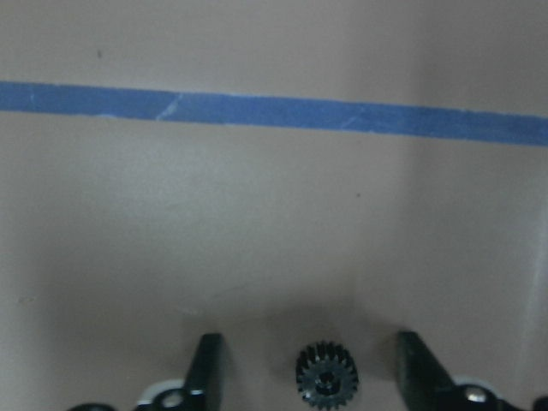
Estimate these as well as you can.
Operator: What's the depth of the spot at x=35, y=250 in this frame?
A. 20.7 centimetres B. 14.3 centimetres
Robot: B.
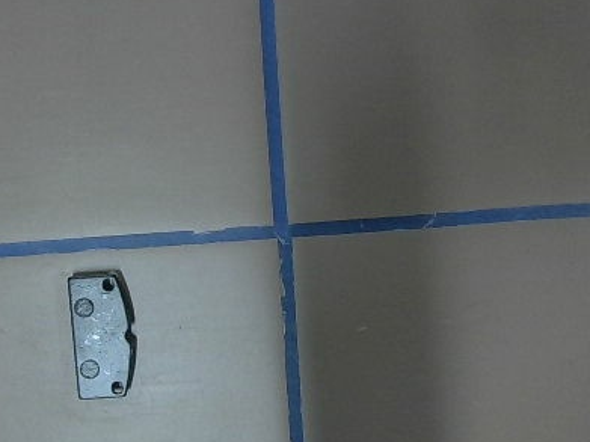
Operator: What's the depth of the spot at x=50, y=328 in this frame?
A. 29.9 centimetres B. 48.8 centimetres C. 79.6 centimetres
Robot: B.
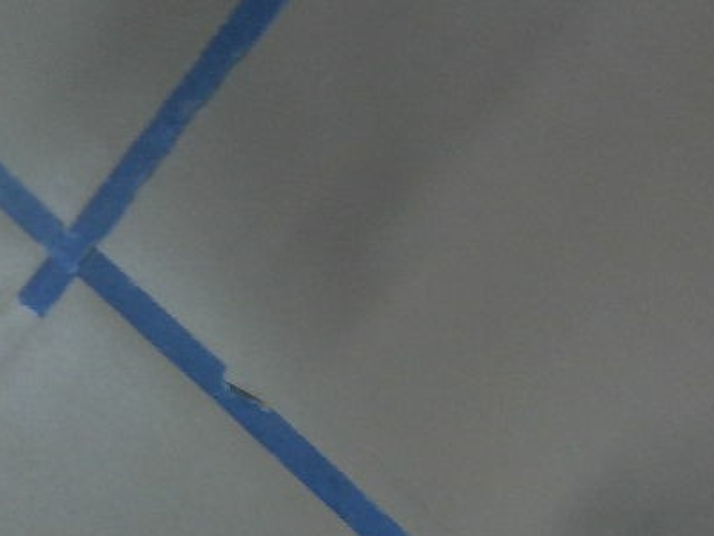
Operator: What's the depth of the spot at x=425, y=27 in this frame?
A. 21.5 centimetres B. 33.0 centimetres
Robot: A.
